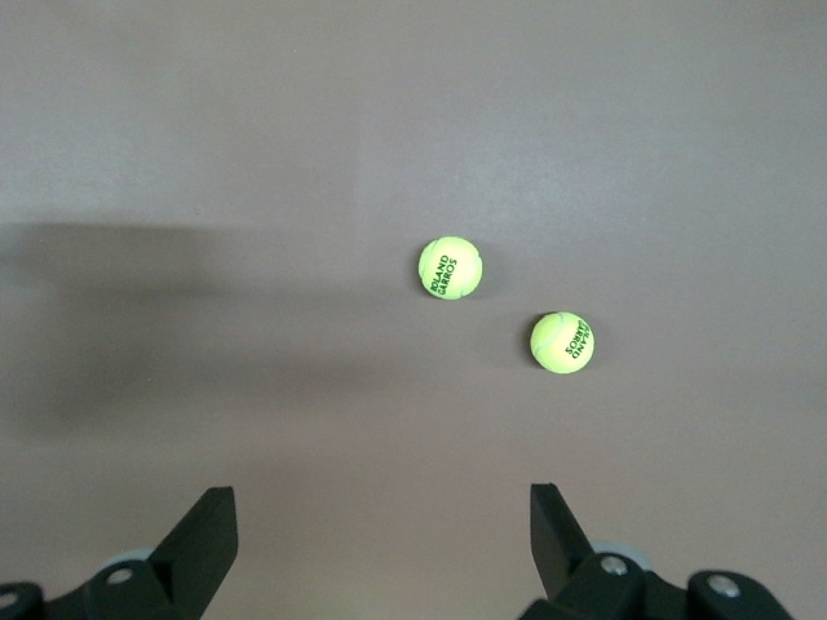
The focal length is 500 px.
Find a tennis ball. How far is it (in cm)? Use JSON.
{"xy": [449, 261], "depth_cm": 51.6}
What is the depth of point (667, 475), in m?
0.62
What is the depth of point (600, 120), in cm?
54.7
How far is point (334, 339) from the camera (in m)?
0.60
